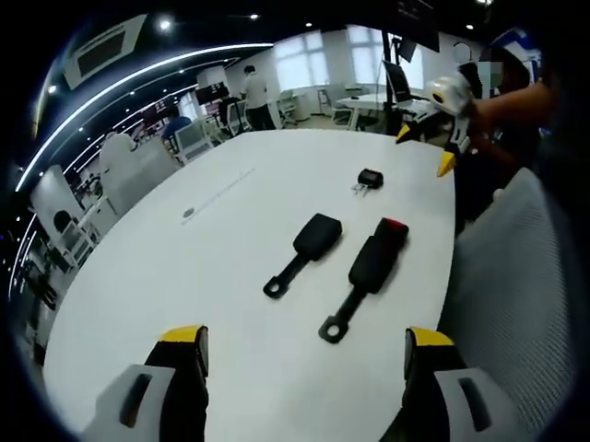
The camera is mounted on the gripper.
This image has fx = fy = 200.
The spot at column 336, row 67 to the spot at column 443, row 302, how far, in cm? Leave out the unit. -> 440.3
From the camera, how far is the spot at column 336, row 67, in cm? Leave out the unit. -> 284.8
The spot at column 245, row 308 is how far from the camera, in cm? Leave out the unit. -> 24.9
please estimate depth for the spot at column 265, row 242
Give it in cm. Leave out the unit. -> 33.2
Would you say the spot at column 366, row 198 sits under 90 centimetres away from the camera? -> Yep.
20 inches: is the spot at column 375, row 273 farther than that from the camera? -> Nope.
